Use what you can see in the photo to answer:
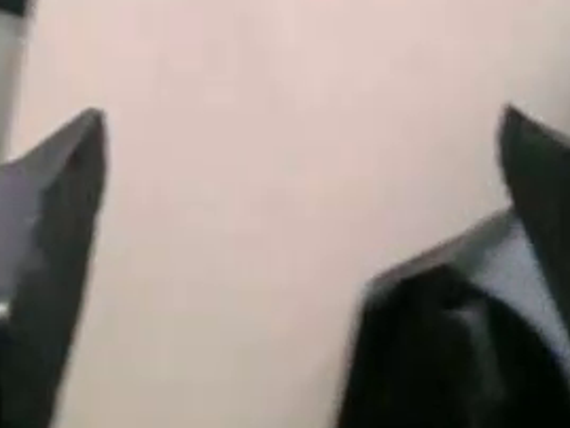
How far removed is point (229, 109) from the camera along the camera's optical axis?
1.904 ft

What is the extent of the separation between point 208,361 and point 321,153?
0.16 metres

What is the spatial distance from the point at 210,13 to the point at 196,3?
0.062 feet

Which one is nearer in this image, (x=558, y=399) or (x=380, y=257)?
(x=558, y=399)

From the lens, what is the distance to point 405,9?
1.671 ft

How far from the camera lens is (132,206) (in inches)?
24.70

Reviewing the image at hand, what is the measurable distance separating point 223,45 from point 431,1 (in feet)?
0.59

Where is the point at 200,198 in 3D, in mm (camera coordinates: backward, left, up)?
(-592, 74, 11)

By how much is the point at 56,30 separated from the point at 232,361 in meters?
0.32

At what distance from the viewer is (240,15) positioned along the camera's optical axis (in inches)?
22.78

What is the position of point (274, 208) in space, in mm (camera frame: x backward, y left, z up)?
(-557, 10, 4)

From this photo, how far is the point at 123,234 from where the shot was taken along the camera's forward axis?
24.82 inches

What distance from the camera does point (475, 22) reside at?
484 mm

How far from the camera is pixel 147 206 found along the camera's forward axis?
619 millimetres

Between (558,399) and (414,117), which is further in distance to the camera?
(414,117)

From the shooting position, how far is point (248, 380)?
0.56 meters

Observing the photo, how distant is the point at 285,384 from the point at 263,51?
0.660 ft

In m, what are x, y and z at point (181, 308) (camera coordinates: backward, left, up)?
(-0.598, 0.091, -0.060)

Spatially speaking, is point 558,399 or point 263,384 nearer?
point 558,399

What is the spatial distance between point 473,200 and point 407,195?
1.82 inches

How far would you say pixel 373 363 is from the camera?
0.41m
